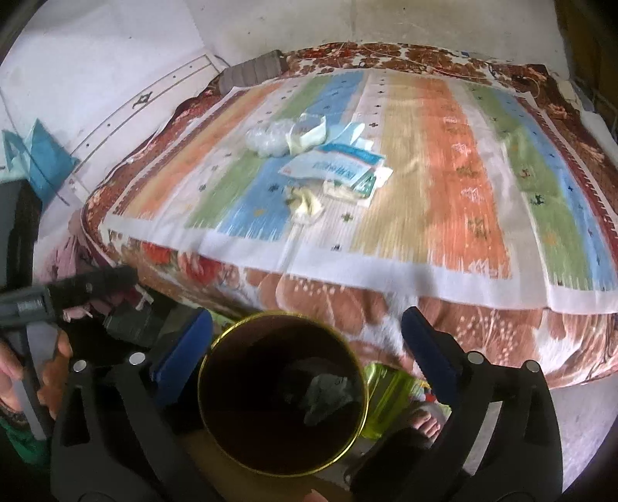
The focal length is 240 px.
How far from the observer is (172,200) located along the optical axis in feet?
1.568

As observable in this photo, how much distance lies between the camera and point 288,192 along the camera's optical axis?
0.339 metres

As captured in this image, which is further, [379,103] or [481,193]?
[379,103]

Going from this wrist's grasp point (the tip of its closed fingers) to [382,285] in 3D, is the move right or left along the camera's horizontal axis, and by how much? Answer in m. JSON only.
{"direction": "right", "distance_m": 0.085}

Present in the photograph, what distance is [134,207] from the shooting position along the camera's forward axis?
1.704ft

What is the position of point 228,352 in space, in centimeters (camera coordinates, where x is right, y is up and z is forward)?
(-12.5, -17.4, 34.0)

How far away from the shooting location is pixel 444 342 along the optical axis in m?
0.078

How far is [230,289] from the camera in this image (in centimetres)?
35.0

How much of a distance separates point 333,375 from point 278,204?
36.5cm

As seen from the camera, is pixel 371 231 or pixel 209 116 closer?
pixel 371 231

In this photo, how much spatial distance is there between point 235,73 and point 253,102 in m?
0.474

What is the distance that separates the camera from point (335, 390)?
426 mm

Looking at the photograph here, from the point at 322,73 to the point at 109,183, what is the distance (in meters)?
0.973

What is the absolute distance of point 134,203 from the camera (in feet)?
1.748

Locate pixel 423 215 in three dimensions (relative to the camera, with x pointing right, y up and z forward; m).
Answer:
(0.162, 0.040, 0.297)

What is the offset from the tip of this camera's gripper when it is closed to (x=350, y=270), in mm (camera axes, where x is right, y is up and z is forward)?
(51, 5, 148)

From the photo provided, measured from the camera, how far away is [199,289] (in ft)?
1.367

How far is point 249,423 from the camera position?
32.5 centimetres

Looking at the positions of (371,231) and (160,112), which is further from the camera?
(160,112)

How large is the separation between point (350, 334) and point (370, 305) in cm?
5.4

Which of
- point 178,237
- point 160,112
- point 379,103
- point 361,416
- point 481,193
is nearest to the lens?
point 361,416

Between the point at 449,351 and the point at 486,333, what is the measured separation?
0.211 meters

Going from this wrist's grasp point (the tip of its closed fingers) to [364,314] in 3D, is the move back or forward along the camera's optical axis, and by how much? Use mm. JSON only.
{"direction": "forward", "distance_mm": 136}

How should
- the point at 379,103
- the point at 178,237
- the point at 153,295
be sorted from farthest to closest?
the point at 153,295
the point at 379,103
the point at 178,237

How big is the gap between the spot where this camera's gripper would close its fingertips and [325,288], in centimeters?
15.4

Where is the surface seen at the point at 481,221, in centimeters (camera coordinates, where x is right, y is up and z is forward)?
(25.0, 3.3, 27.1)

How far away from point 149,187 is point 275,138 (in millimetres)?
410
